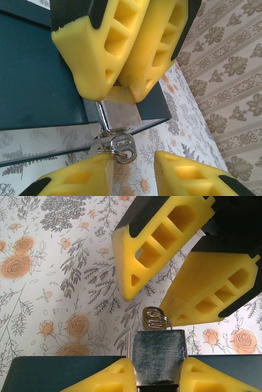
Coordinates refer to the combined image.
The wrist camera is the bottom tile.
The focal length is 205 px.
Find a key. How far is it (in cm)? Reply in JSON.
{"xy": [154, 318], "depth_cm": 11.0}
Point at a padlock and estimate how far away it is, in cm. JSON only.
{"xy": [157, 351], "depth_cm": 9.3}
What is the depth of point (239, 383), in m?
0.068
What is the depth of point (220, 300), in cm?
11.6
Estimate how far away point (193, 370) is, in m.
0.081
